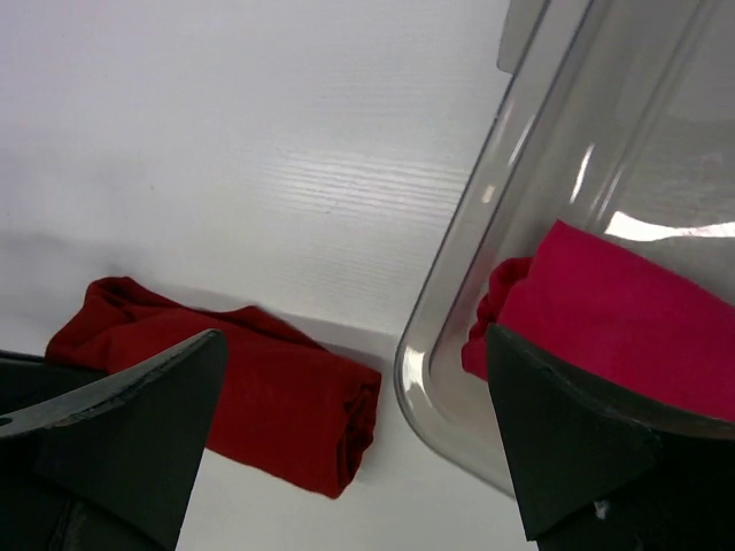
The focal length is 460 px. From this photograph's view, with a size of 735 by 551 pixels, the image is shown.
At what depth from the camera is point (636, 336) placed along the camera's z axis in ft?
0.677

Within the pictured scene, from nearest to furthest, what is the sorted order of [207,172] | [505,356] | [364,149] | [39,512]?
[39,512] → [505,356] → [364,149] → [207,172]

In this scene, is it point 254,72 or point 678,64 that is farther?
point 254,72

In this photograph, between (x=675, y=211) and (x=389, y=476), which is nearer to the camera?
(x=675, y=211)

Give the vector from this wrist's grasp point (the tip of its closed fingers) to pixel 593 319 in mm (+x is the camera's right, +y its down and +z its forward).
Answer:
(110, 0, 63)

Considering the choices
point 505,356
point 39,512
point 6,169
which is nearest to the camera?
point 39,512

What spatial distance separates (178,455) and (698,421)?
0.110 meters

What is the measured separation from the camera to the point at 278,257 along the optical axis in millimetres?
328

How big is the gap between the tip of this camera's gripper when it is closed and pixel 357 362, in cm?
17.2

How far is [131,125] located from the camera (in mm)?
359

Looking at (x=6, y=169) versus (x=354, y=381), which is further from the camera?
(x=6, y=169)

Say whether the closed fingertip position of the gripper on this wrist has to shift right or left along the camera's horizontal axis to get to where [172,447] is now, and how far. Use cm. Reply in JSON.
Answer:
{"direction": "left", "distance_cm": 4.2}

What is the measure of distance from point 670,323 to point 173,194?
1.103ft

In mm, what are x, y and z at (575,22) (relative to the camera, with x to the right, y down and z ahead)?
(114, -141, 247)

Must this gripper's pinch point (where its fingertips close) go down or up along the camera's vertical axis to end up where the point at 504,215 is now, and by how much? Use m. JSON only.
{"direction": "up", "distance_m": 0.057}

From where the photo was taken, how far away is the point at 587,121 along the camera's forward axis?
0.824 feet

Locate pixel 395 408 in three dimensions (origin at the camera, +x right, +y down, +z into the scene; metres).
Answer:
(0.018, 0.089, 0.311)

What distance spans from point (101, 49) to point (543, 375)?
1.371 ft

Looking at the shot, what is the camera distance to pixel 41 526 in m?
0.068

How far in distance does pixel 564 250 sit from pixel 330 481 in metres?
0.192

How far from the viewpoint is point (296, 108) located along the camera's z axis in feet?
1.013

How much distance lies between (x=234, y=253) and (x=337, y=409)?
14.3cm

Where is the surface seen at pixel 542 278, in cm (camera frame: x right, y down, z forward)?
(8.4, 0.0, 22.1)

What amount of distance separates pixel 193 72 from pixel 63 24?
13.9 cm

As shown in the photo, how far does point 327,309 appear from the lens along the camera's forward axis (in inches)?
12.57

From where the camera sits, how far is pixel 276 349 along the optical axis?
306mm

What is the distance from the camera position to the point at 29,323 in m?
0.429
